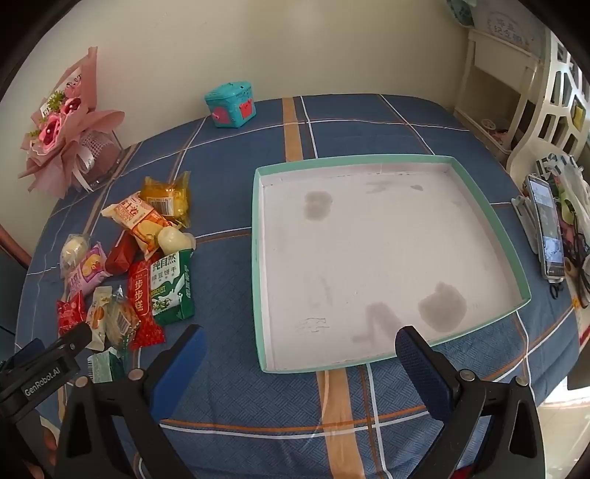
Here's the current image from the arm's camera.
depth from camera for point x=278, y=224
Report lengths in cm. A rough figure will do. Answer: About 25 cm from the camera.
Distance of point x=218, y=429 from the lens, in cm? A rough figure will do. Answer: It's roughly 15 cm from the lens.
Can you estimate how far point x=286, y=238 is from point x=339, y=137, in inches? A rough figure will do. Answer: Roughly 8 in in a straight line.
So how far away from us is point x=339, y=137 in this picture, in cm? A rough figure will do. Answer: It's 32 cm away.
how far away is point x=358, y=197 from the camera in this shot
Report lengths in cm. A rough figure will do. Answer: 26 cm, roughly.
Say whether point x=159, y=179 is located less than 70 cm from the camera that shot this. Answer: yes
